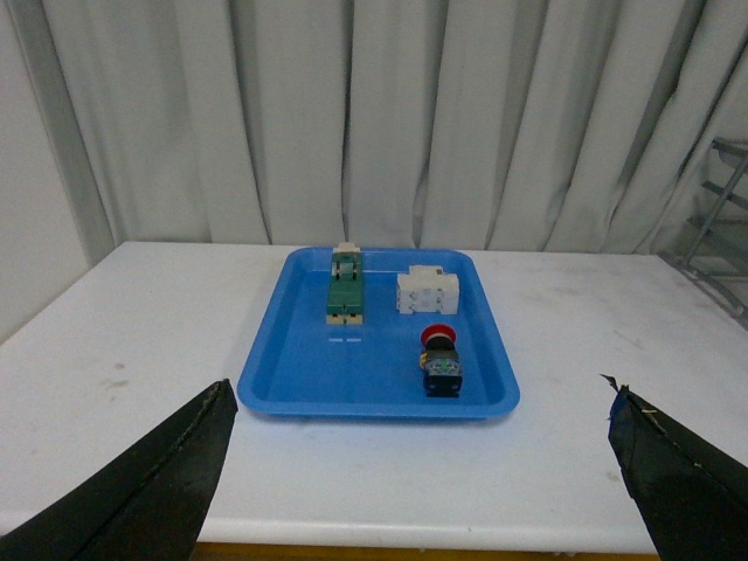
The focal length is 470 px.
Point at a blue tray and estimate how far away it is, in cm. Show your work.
Position in the image: (310, 367)
Edges: (258, 331), (498, 335)
Size in the image = sqrt((498 - 258)^2 + (335 - 331)^2) = 240 px
Real size: about 26.3 cm
Depth = focal length * real size / size in the image = 470 * 26.3 / 240 = 51.5 cm
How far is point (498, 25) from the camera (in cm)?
56.2
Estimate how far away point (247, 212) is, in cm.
72.0
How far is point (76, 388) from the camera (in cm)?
47.5
